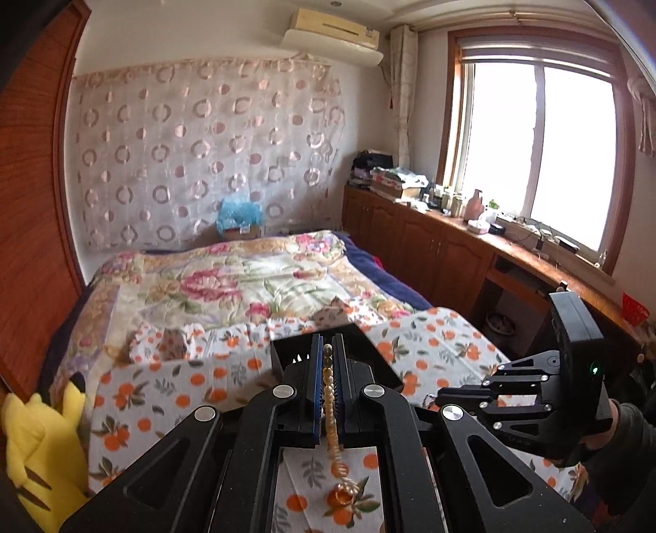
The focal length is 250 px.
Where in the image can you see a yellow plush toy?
[28,450]

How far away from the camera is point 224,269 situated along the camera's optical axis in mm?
1137

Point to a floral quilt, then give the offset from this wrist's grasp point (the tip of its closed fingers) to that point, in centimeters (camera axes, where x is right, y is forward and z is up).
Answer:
[229, 279], offset (-43.3, 93.2, 3.2)

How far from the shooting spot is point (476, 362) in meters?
0.375

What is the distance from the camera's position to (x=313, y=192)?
6.915 ft

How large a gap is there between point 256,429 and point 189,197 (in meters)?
2.031

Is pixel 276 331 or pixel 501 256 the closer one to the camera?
pixel 276 331

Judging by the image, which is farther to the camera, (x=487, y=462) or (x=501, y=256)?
(x=501, y=256)

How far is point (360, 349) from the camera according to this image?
0.350 m

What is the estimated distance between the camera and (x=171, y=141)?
138.6 cm

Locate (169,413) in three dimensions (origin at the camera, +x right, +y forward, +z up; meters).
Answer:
(-0.201, 0.240, -0.171)

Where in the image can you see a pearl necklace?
[329,401]

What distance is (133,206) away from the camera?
1.447 meters

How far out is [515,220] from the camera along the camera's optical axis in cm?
131.2

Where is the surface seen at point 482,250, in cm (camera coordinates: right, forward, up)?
(85.6, 119.9, 16.0)

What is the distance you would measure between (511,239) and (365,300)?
3.701 feet

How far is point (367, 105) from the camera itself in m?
1.908

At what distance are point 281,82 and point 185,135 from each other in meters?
0.845

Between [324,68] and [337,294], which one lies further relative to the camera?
[324,68]

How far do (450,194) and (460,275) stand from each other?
2.171 ft
